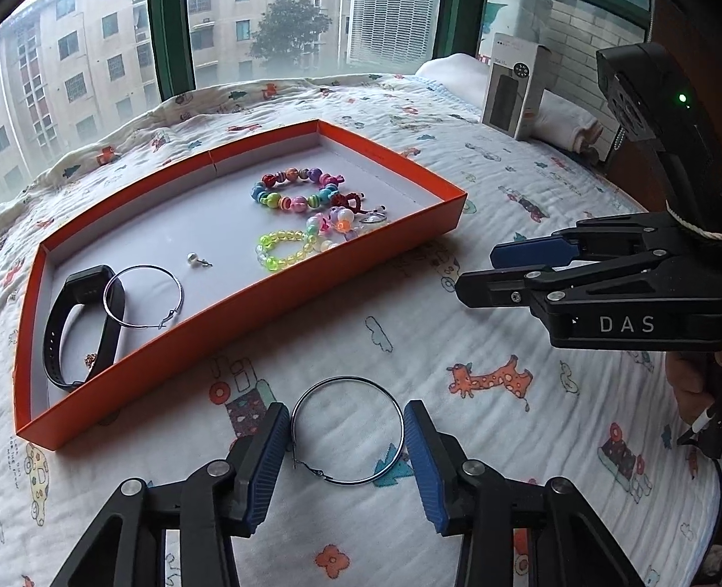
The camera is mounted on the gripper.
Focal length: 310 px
Prompt: From this vantage point, how far off is the point at (232, 394)? (in inches)
Response: 4.9 in

Prompt: If I'm looking through this camera, how far away is the quilt at pixel (413, 556)? (in inches)
Response: 3.3 in

Prompt: The small stud at pixel (193, 259) vs the grey box at pixel (514, 88): is the first one nearer the camera? Yes or no?
Response: Yes

Prompt: Compare the depth of the orange tray at pixel (257, 301) and the point at (512, 137); which is closer to the camera?
Response: The orange tray at pixel (257, 301)

Prompt: What's the camera depth reading for the point at (332, 478)? (in inches)
Response: 4.2 in

Prompt: distance camera the point at (365, 330)
(in inches)
Response: 6.1 in

Prompt: Is it the point at (547, 104) or the point at (326, 148) that's farther from the camera?
Response: The point at (547, 104)

Prompt: Say the depth of the point at (137, 399). (in inches)
Response: 4.6 in

